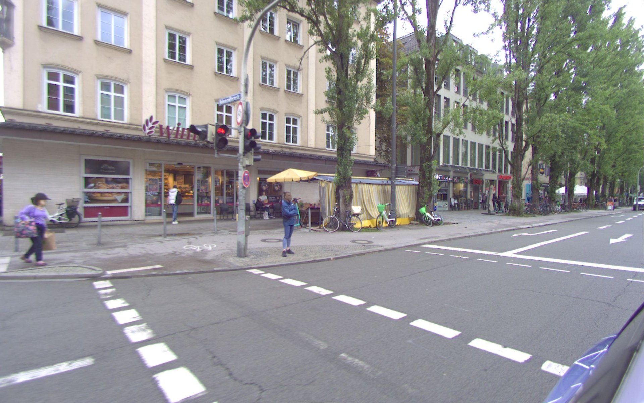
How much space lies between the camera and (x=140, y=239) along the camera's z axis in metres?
10.4

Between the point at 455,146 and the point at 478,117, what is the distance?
22487 millimetres

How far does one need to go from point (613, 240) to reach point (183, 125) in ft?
60.6

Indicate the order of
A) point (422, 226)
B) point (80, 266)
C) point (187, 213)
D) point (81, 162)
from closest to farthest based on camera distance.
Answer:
point (80, 266), point (81, 162), point (422, 226), point (187, 213)

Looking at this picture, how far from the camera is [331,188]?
1457 cm

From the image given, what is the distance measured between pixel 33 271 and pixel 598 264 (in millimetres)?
11782

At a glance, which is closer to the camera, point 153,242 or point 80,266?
point 80,266

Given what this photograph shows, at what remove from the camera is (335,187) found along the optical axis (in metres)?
14.6

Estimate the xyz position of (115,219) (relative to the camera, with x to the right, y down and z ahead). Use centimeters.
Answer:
(-881, 91, 1451)

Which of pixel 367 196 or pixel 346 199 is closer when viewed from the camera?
pixel 346 199

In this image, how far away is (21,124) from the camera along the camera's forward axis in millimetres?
12462

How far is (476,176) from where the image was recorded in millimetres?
36907

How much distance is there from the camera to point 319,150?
22.1 meters

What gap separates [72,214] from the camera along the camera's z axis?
508 inches

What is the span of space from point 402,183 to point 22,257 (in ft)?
49.7

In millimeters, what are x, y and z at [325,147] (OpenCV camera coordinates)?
(511, -3211, 22388)

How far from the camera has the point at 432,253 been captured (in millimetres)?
9156

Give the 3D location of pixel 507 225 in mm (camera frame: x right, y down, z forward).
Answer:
(10085, 1411, 17683)

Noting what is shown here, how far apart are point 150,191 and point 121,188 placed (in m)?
1.76

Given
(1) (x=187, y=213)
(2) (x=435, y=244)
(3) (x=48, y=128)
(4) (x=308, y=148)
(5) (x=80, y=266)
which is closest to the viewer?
(5) (x=80, y=266)

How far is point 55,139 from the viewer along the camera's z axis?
39.6 ft

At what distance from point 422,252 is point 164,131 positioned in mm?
11778

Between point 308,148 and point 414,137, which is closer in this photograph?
point 414,137
